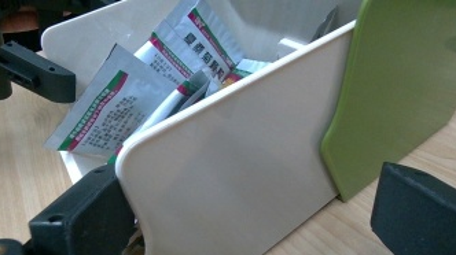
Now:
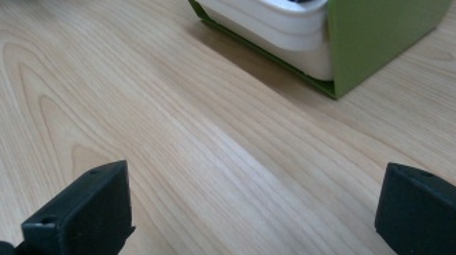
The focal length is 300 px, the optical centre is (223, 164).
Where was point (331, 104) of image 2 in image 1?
[341, 207]
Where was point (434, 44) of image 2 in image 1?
[445, 141]
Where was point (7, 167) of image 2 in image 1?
out of view
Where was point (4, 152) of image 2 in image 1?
hidden
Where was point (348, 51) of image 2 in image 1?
[348, 169]
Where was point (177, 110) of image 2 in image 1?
hidden
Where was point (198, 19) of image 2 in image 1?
hidden
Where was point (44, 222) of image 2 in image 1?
on the gripper
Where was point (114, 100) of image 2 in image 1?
hidden
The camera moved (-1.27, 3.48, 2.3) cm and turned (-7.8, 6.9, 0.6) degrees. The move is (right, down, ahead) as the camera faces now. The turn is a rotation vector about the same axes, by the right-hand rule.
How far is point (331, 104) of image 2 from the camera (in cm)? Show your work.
Same point in image 1: (341, 207)
Lens distortion: small
Corrected for the turn = (341, 207) rotated by (7.8, -6.9, -0.6) degrees = (300, 164)
Parallax in y = 164 - 104 = 60 px
Pixels from centre = 164 - 164 = 0 px
Depth = (focal length × move down - pixels from centre × move ahead) / parallax = (300 × 3.48 - 0 × 2.3) / 60 = (1044 - 0) / 60 = 1044 / 60 = 17.4 cm
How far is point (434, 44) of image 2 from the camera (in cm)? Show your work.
Same point in image 1: (445, 141)
Lens distortion: small
Corrected for the turn = (445, 141) rotated by (7.8, -6.9, -0.6) degrees = (397, 101)
Parallax in y = 101 - 44 = 57 px
Pixels from centre = 101 - 164 = -63 px
Depth = (focal length × move down - pixels from centre × move ahead) / parallax = (300 × 3.48 - (-63) × 2.3) / 57 = (1044 - (-144.9)) / 57 = 1188.9 / 57 = 20.9 cm
